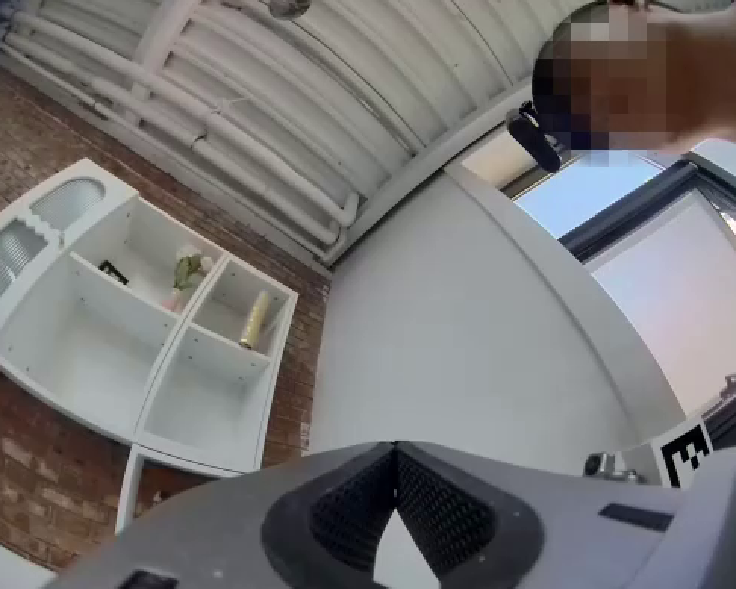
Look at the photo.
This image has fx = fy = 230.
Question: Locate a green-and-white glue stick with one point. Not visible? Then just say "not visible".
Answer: not visible

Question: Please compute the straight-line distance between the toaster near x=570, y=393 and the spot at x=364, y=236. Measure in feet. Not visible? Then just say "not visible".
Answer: not visible

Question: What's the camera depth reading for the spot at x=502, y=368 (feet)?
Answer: 1.6

